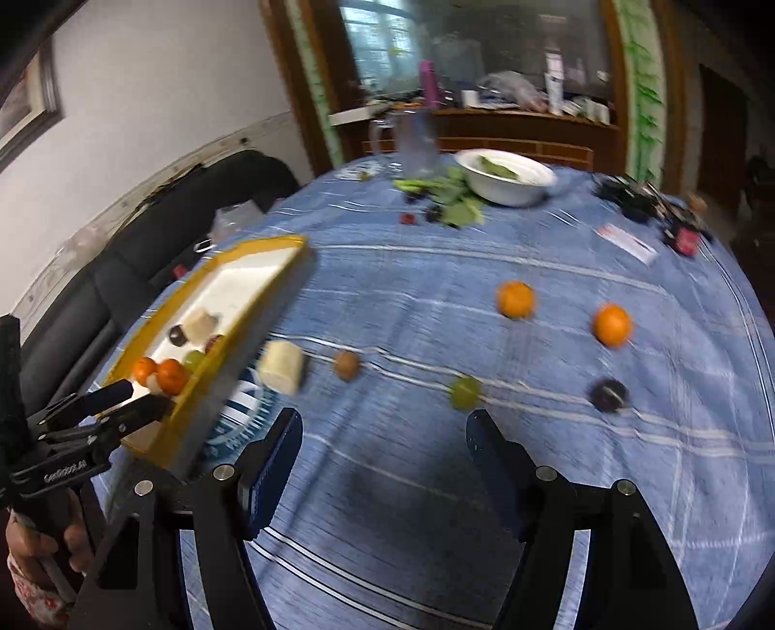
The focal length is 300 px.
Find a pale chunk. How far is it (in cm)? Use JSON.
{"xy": [281, 366], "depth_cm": 21.6}
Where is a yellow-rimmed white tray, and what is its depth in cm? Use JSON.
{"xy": [271, 295], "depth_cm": 27.6}
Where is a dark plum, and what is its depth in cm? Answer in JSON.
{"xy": [609, 394], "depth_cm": 15.1}
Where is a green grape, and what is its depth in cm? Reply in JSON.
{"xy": [466, 391], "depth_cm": 17.8}
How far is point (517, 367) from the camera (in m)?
0.204
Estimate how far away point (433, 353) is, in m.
0.230
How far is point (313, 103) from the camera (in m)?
1.212
